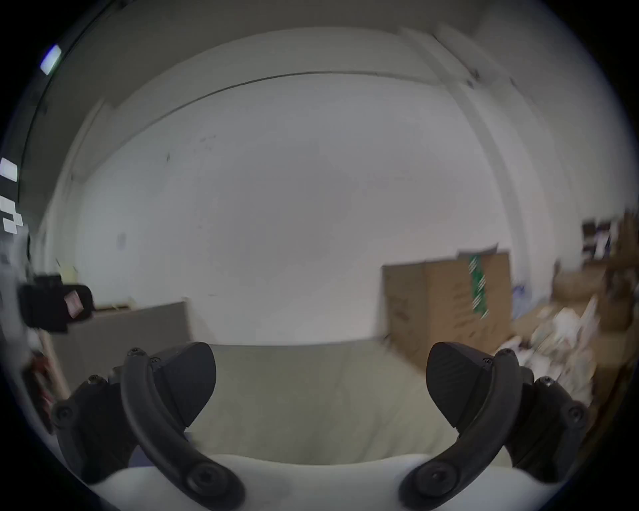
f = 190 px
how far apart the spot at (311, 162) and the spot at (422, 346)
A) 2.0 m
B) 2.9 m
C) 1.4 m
C)
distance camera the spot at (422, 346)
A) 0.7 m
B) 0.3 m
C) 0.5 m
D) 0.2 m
A)
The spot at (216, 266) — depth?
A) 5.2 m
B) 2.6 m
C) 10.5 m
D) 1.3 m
D)
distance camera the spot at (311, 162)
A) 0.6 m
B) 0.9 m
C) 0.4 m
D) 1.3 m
D)
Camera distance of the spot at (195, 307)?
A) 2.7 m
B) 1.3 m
B)
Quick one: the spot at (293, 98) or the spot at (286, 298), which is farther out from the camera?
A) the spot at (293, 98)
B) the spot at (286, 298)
A)
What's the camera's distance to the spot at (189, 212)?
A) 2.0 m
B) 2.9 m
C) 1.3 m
C)
